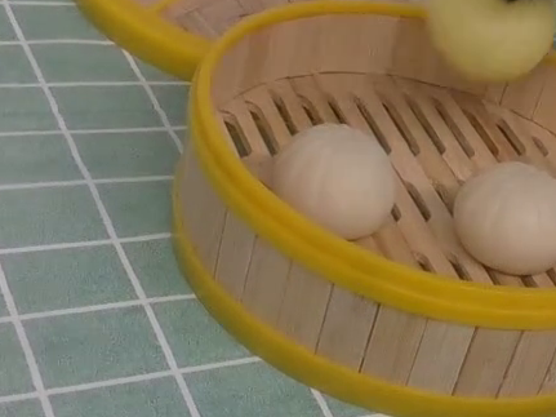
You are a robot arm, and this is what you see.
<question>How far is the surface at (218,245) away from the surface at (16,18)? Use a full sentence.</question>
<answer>As the crow flies, the surface at (218,245) to the surface at (16,18) is 9.0 inches.</answer>
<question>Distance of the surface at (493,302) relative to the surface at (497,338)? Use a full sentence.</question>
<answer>Going straight from the surface at (497,338) to the surface at (493,302) covers 0.7 inches.</answer>
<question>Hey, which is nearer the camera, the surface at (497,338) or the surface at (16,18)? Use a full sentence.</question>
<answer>Of the two, the surface at (497,338) and the surface at (16,18), the one nearest the camera is the surface at (497,338).</answer>
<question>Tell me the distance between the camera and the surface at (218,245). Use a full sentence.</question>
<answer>The image puts the surface at (218,245) at a depth of 17.8 inches.</answer>
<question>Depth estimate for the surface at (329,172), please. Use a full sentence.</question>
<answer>The camera is separated from the surface at (329,172) by 18.0 inches.</answer>
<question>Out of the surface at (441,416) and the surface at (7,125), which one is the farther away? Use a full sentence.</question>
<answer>In terms of distance to the camera, between the surface at (441,416) and the surface at (7,125) the larger belongs to the surface at (7,125).</answer>
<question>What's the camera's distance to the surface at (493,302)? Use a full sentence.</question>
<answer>Looking through the camera, the surface at (493,302) is about 16.0 inches away.</answer>
